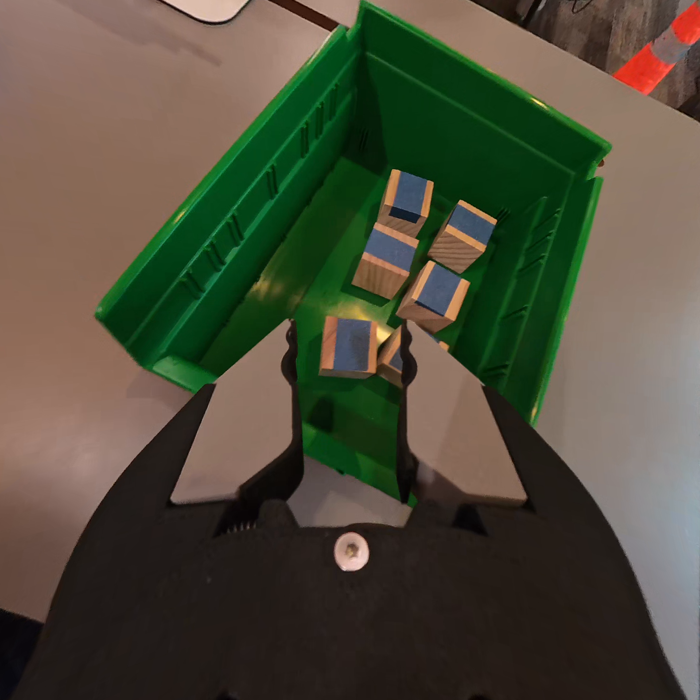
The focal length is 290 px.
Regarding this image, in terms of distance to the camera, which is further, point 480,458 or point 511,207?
point 511,207

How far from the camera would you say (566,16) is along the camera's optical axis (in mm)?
1764

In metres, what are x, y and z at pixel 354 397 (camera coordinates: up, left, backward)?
(-0.039, -0.004, -0.242)

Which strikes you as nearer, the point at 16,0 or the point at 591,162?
the point at 591,162

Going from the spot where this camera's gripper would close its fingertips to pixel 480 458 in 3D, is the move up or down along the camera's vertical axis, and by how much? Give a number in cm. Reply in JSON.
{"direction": "down", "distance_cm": 4.0}

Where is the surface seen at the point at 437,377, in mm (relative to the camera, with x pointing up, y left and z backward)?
(-9, -29, -96)

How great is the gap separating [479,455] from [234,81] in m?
0.406

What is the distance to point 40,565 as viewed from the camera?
0.185 metres

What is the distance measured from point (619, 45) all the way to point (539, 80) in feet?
8.160

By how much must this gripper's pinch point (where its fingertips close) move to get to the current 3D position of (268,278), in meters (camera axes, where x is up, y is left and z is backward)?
(0.048, 0.070, -0.102)

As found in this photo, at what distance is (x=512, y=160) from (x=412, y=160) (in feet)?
0.294

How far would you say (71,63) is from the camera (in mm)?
272

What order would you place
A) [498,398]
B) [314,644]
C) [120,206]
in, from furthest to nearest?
[120,206], [498,398], [314,644]

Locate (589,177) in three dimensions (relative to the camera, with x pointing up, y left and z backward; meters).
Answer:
(0.130, -0.180, -0.221)

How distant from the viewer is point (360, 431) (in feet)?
0.777

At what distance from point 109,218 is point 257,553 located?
0.999 feet

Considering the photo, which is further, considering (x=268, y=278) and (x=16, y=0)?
(x=16, y=0)

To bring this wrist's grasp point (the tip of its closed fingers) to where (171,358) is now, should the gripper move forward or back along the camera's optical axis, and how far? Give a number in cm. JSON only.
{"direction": "forward", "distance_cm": 2.9}

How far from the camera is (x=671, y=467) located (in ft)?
0.913

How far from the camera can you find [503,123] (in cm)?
23.3

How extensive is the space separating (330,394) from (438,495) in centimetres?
17.7

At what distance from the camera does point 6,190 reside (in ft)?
0.773

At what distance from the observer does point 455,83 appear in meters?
0.225

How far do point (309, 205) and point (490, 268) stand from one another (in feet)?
0.605

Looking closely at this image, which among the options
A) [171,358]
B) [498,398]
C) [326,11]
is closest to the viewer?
[498,398]

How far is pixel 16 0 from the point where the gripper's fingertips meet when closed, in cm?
46.3

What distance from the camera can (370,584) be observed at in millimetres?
46
